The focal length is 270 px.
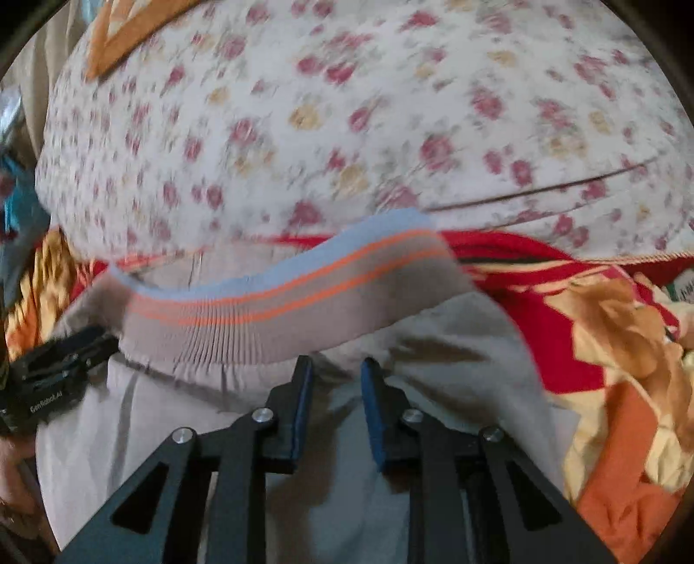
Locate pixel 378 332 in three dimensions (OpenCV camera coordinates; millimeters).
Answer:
(20, 17, 119)

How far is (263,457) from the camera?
6.4 centimetres

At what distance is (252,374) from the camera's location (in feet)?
0.43

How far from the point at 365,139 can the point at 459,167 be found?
0.231ft

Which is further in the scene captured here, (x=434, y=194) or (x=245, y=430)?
(x=434, y=194)

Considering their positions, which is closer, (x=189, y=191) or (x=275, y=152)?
(x=275, y=152)

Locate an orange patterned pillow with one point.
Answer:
[126,31]

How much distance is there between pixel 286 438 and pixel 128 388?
0.14 meters

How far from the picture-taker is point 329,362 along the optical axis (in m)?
0.12

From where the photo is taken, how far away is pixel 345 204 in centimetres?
19.3

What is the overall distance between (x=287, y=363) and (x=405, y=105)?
7.32 inches

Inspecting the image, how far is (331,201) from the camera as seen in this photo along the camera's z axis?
19.4 cm

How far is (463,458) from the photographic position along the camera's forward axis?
0.199 ft

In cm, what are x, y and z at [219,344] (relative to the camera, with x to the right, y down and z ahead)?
(-6.8, 2.8, 14.3)

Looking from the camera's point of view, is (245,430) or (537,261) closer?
(245,430)

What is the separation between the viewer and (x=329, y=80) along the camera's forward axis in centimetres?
15.6

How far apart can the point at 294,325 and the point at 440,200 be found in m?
0.13

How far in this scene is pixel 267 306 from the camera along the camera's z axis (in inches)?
5.67
